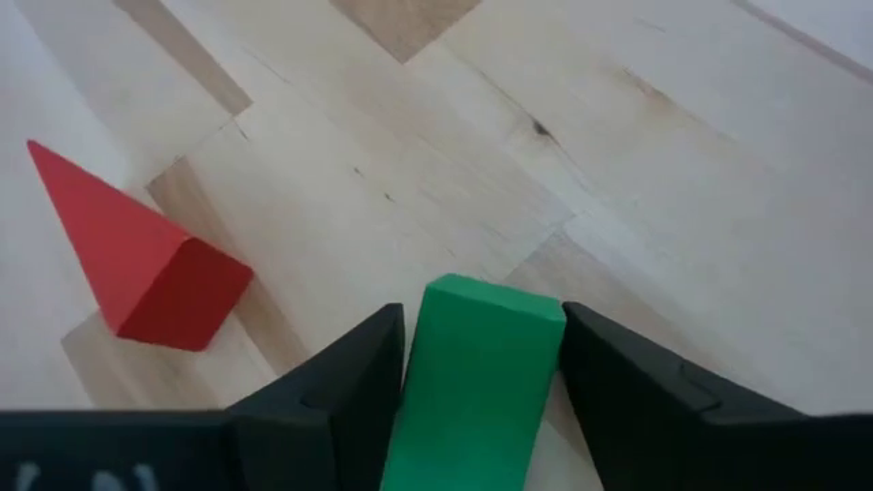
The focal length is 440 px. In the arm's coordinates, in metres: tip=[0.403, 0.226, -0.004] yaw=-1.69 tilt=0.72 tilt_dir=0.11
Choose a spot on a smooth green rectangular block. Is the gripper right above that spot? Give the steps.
Smooth green rectangular block: pixel (469, 382)
Going straight down, the gripper lands at: (484, 321)
Gap right in the image ≈ -0.001 m
Gap up in the image ≈ -0.015 m
Image right, in the arm's axes = (cos(yaw), sin(yaw)) = (cos(-1.69), sin(-1.69)) = (-0.119, -0.993)
Image up, in the arm's axes = (-sin(yaw), cos(yaw)) = (0.993, -0.119)
Move = gap right × image right + gap up × image up = -0.001 × (-0.119, -0.993) + (-0.015) × (0.993, -0.119) = (-0.015, 0.003) m
Goal = tip + move = (0.403, 0.226) + (-0.015, 0.003) = (0.388, 0.229) m
Length of the move = √((-0.015)² + 0.003²) = 0.015 m
Lined up (within 0.02 m)? 0.015 < 0.02, so yes
